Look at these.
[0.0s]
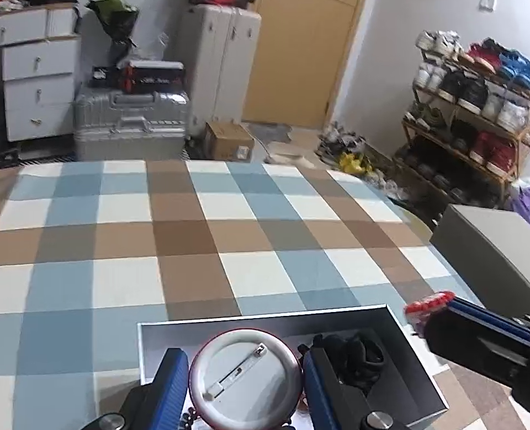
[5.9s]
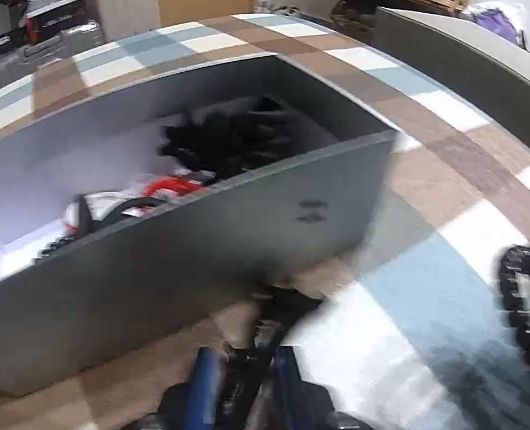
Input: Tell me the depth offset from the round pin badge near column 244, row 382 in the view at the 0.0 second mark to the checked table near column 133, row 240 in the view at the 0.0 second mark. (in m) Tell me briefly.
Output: The gap is 0.23 m.
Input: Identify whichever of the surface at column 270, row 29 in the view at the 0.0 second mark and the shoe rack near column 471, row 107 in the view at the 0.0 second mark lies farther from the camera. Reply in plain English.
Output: Probably the surface at column 270, row 29 in the view at the 0.0 second mark.
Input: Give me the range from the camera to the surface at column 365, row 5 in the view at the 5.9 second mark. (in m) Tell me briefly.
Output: Estimated at 1.39 m.
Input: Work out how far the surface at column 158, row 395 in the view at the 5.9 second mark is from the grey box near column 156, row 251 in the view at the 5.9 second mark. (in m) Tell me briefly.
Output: I get 0.06 m.
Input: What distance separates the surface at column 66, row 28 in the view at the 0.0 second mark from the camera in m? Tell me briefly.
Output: Depth: 1.15 m.
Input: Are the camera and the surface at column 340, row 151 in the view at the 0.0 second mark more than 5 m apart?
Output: no
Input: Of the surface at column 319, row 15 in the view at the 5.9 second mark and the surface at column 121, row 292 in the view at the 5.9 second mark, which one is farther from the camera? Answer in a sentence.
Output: The farther one is the surface at column 319, row 15 in the view at the 5.9 second mark.
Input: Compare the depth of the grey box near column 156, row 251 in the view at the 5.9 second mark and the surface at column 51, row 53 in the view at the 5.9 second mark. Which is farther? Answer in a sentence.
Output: It would be the surface at column 51, row 53 in the view at the 5.9 second mark.
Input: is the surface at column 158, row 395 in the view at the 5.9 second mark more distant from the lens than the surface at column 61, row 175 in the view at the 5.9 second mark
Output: no
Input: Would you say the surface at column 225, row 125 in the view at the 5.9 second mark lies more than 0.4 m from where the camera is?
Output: no
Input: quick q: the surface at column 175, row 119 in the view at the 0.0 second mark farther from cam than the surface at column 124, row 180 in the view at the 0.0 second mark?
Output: yes
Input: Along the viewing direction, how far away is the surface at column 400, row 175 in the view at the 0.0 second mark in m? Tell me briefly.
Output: Approximately 1.79 m.
